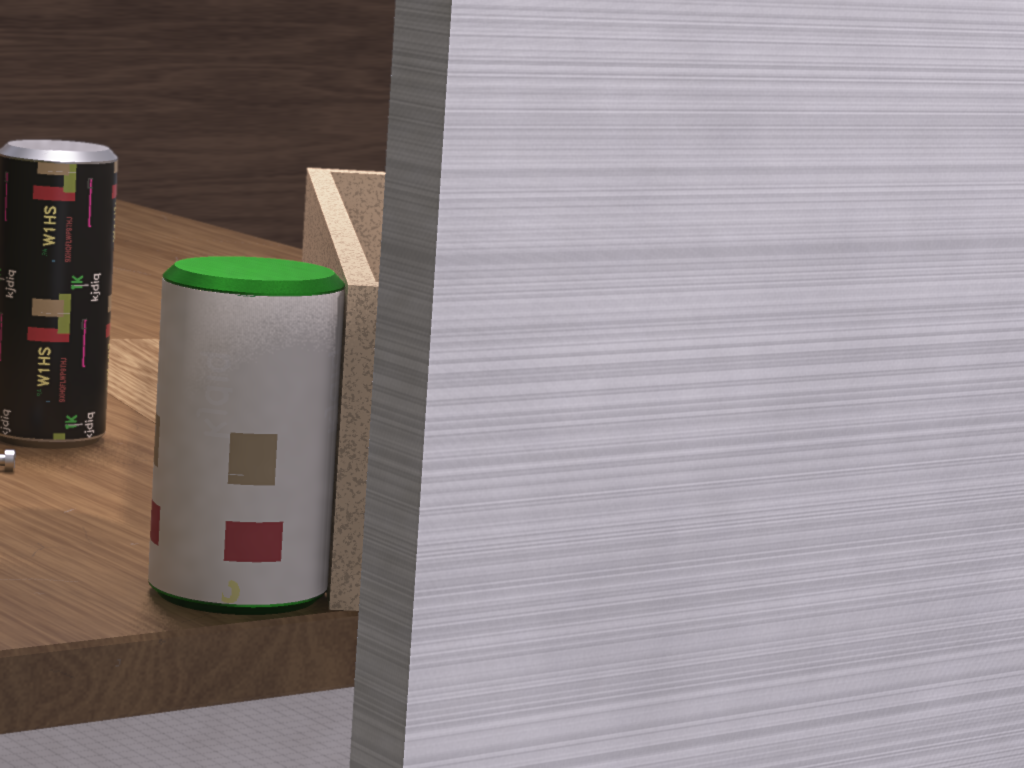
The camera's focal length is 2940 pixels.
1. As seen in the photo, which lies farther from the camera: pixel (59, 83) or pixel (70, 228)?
Pixel (59, 83).
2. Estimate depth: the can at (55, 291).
1302 mm.
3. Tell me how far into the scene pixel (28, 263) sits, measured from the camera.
1301 mm.
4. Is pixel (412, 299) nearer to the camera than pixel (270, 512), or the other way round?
Pixel (412, 299).
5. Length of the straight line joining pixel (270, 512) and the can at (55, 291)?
291 mm.
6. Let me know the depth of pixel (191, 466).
1049 mm.
